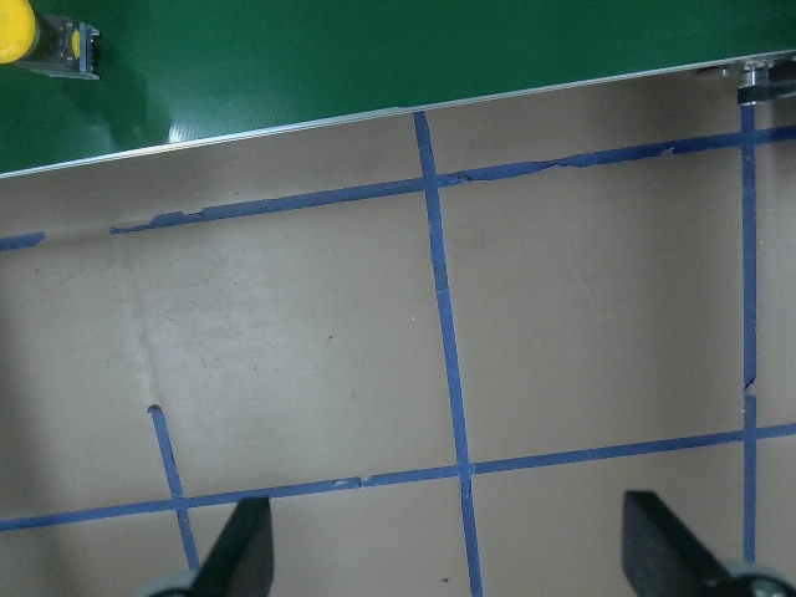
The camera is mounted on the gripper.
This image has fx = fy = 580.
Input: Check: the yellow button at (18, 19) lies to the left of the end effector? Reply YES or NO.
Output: YES
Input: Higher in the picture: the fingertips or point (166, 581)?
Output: The fingertips
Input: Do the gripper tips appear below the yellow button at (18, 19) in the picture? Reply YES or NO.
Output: YES
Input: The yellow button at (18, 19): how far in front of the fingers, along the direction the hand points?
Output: About 0.145 metres
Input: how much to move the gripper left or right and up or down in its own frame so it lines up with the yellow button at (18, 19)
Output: 0.206 metres left, 0.185 metres up
